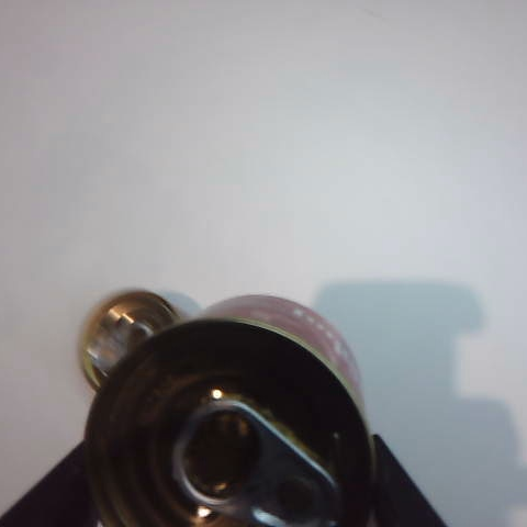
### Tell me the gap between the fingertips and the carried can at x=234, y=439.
1.0 centimetres

